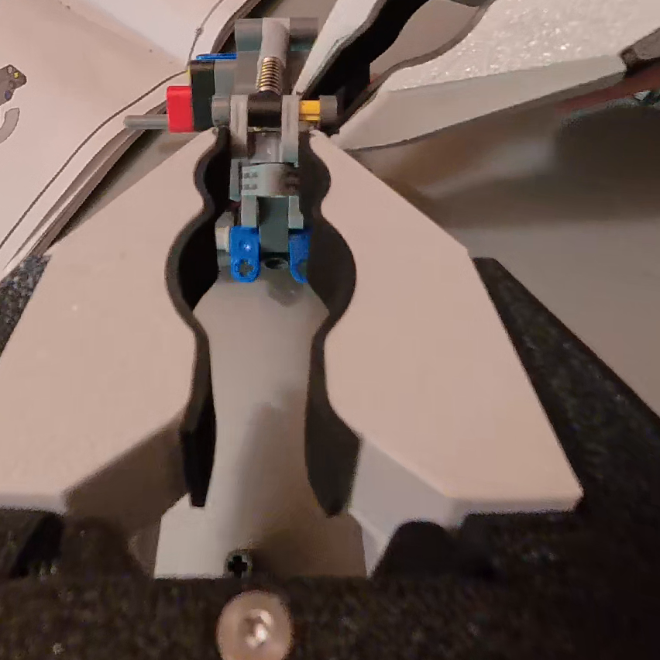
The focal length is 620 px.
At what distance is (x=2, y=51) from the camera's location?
21.2 cm

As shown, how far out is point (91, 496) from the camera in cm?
6.7

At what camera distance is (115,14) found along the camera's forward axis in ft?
0.723

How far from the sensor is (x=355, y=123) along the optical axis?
0.449ft

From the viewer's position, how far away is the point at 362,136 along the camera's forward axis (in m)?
0.140

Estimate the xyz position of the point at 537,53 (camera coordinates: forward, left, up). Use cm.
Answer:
(11.6, -3.9, 5.4)

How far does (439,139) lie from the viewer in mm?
192

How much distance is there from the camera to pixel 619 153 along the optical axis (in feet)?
0.603

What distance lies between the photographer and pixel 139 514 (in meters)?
0.074

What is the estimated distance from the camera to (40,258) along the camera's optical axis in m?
0.091
